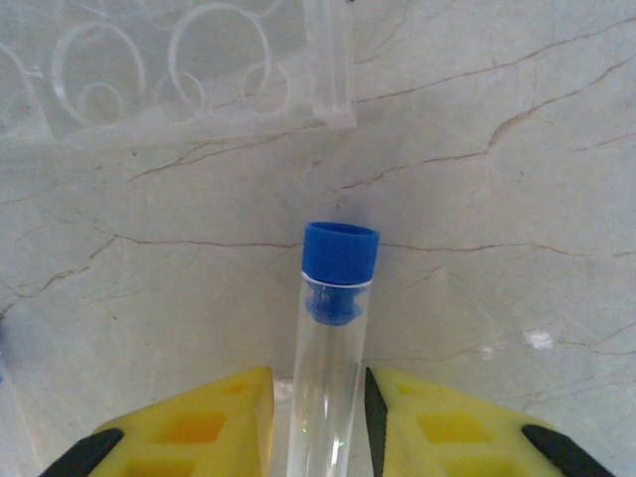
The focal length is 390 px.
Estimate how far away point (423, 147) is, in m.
0.083
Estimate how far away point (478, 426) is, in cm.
6.6
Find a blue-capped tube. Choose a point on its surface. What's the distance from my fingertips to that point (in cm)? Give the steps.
Where the fingertips would meet: at (319, 387), depth ~ 9.3 cm
Blue-capped tube: at (341, 250), depth ~ 7.8 cm
Forward = object depth - fingertip depth = 7.8 - 9.3 = -1.5 cm
Right of the fingertips ~ 0.4 cm
Down from the fingertips ~ -3.3 cm
Total distance = sqrt(forward**2 + right**2 + down**2) = sqrt((-1.5)**2 + 0.4**2 + (-3.3)**2) = 3.6 cm
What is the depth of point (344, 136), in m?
0.085
